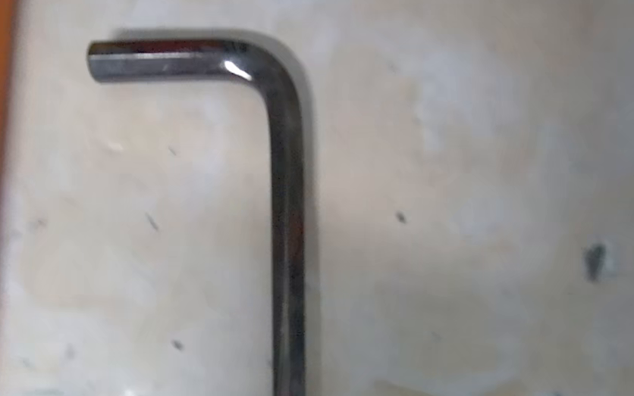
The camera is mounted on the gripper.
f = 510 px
Q: What's the distance from my viewpoint to the black key at <285, 244>, in metres? Round it. Tell me briefly.
A: 0.09 m from the camera.
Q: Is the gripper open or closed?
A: No gripper is visible
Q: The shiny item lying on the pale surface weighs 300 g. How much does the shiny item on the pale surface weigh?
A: 300 g
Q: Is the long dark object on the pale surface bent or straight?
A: Bent
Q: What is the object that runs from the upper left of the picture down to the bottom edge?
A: It is a hex key, also called an Allen key.
